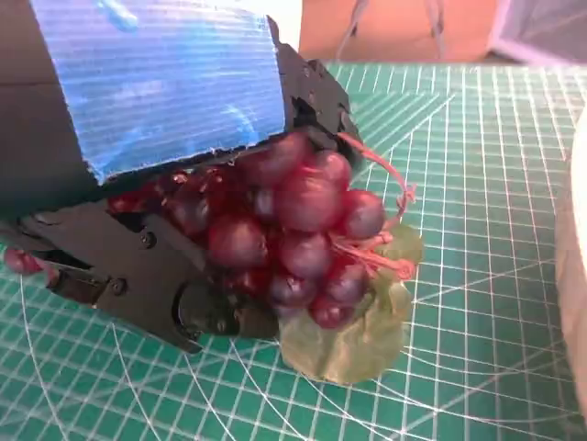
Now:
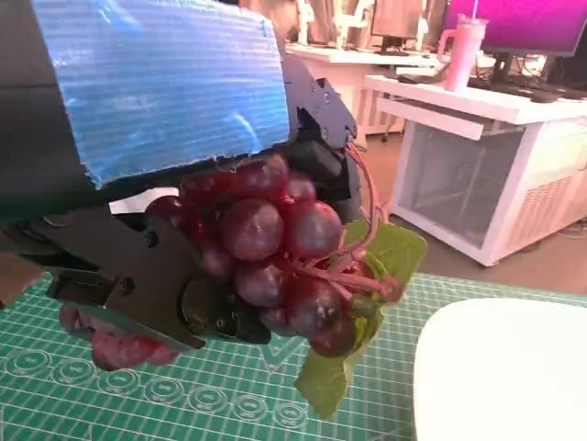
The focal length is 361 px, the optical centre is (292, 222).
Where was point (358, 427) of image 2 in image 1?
[456, 267]
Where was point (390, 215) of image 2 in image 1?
[488, 52]
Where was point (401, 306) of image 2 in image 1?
[523, 111]
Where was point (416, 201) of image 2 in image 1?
[526, 30]
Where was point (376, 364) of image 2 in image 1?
[484, 186]
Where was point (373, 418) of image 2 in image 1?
[481, 255]
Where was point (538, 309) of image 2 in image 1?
out of view
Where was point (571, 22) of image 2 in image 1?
out of view
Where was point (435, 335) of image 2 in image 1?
out of view
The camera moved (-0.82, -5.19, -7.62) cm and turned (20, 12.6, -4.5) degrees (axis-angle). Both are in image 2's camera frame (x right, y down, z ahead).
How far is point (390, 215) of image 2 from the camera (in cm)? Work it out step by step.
Match in image 1: (488, 52)
Lens distortion: small
Without the rotation = (488, 52) rotated by (-20, -12.6, 4.5) degrees = (389, 207)
Parallax in y = 207 − 215 = -8 px, too small to triangulate
Depth by eye ≈ 228.5 cm
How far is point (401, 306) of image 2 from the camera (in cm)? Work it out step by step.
Match in image 1: (523, 111)
Lens distortion: small
Without the rotation = (523, 111) rotated by (-20, -12.6, 4.5) degrees = (420, 258)
Parallax in y = 258 − 306 = -48 px
Pixels from centre = 258 − 222 = 36 px
Depth = (focal length × move down − pixels from centre × move ahead) / parallax = (361 × (-5.19) − 36 × (-7.62)) / (-48) = (-1873.59 − (-274.32)) / (-48) = -1599.27 / (-48) = 33.3 cm
